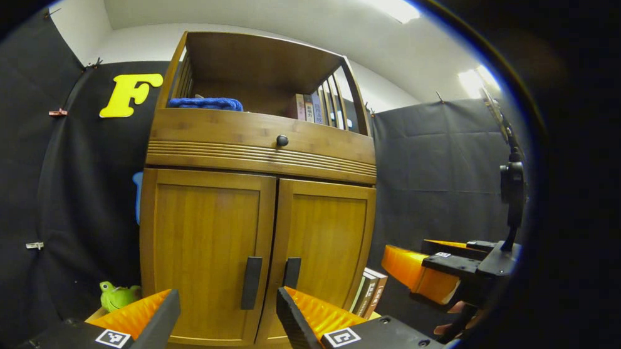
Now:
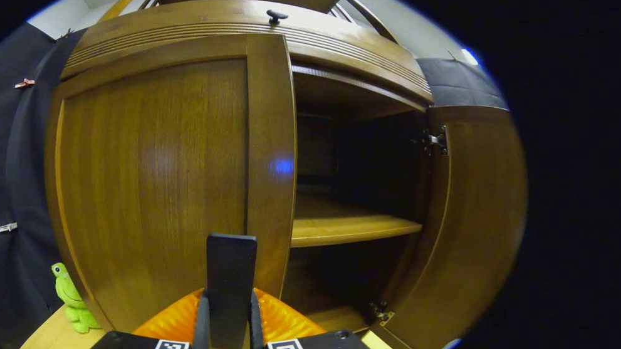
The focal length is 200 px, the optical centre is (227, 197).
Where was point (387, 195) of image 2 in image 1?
hidden
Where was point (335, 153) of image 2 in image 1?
hidden
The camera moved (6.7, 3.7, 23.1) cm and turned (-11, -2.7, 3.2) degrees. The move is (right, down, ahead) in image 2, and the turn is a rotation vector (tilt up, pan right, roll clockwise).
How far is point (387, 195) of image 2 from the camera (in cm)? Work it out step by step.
Match in image 1: hidden, so can't triangulate
Estimated depth ≈ 29.4 cm
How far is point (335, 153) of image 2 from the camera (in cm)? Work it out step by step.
Match in image 1: hidden, so can't triangulate
Estimated depth ≈ 49.0 cm
